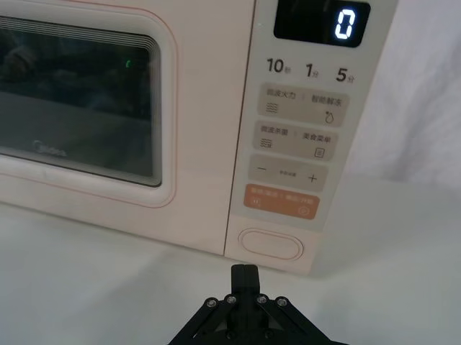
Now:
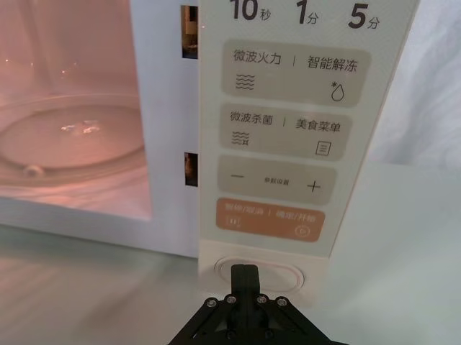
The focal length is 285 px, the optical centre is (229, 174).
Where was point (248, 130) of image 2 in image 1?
[272, 138]
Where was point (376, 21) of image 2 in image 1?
[352, 78]
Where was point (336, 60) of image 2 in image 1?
[328, 98]
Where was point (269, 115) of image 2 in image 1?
[285, 129]
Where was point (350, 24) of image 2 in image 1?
[337, 78]
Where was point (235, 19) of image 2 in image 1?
[270, 71]
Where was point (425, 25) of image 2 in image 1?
[417, 66]
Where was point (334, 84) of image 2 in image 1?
[327, 112]
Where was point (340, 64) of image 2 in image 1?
[331, 101]
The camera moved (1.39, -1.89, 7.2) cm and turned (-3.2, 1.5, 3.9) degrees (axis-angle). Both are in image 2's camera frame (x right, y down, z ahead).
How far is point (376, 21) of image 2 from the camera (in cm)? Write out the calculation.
Same point in image 1: (352, 78)
Lens distortion: small
With the camera's turn undone = (352, 78) rotated by (3.2, -1.5, -3.9) degrees = (338, 53)
Disparity in x = 338 - 376 = -38 px
Pixels from centre = 338 - 229 = 109 px
Depth = (focal length * move right - pixels from centre * move ahead) / disparity = (285 * 1.39 - 109 * 7.2) / (-38) = (396.15 - 784.8) / (-38) = -388.65 / (-38) = 10.2 cm
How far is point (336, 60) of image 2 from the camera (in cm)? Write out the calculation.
Same point in image 1: (328, 98)
Lens distortion: small
With the camera's turn undone = (328, 98) rotated by (3.2, -1.5, -3.9) degrees = (315, 75)
Disparity in x = 315 - 336 = -21 px
Pixels from centre = 315 - 229 = 86 px
Depth = (focal length * move right - pixels from centre * move ahead) / disparity = (285 * 1.39 - 86 * 7.2) / (-21) = (396.15 - 619.2) / (-21) = -223.05 / (-21) = 10.6 cm
